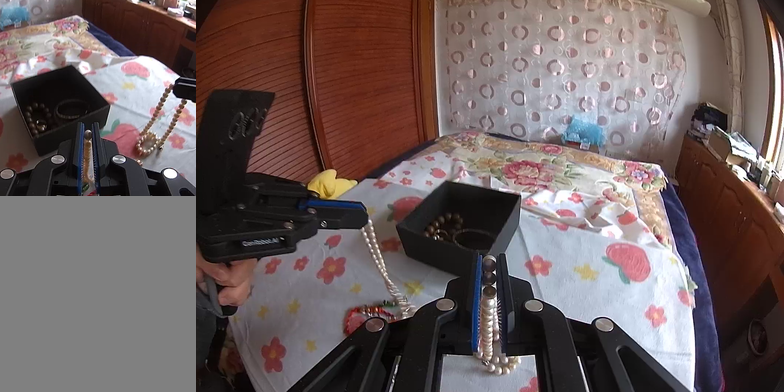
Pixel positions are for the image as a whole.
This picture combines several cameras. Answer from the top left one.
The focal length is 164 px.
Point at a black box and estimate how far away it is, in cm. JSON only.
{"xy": [48, 142], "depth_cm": 21.5}
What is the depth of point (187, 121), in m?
0.296
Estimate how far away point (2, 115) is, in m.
0.281
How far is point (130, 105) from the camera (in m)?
0.323
